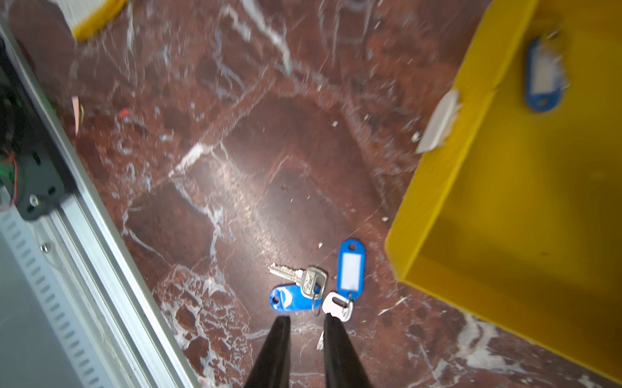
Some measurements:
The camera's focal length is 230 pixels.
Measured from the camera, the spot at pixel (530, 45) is 0.167 metres away.
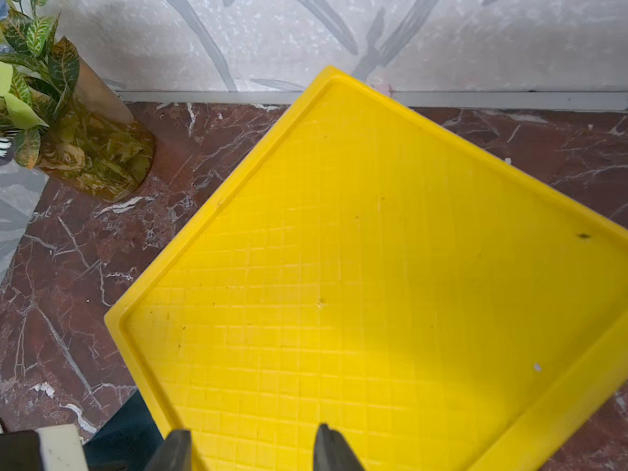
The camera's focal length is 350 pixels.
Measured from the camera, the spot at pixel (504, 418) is 0.145 metres away.
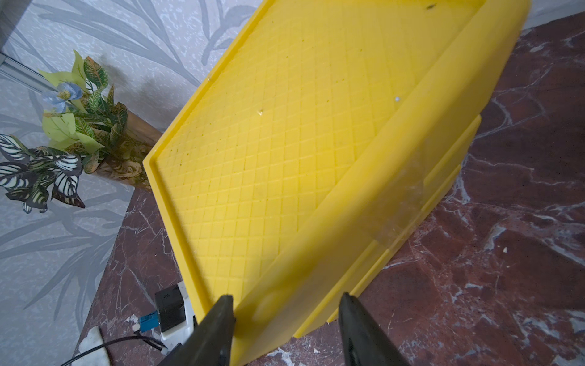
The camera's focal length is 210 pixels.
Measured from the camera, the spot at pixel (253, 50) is 0.178 metres away.
